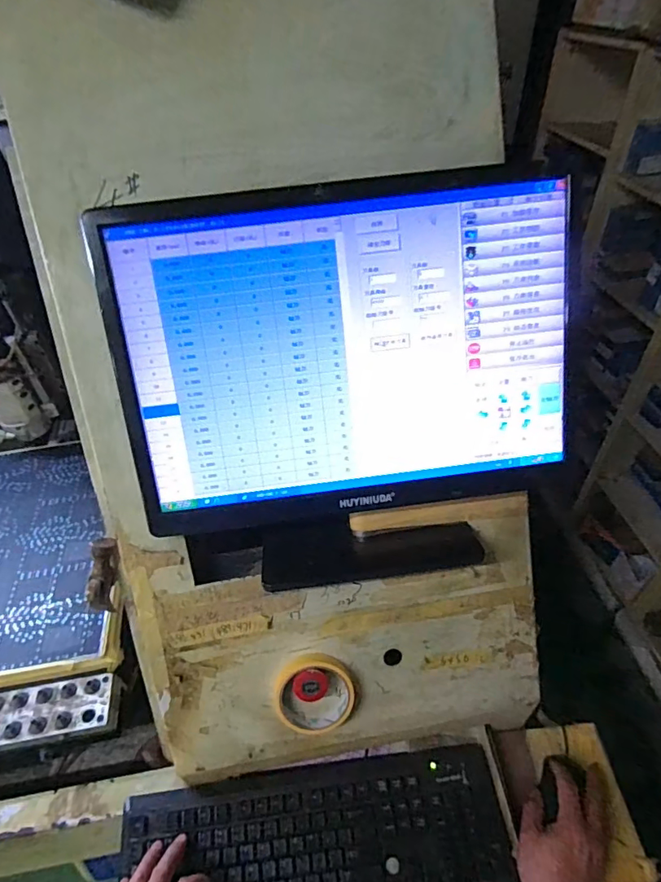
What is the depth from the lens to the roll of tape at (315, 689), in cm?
57.3
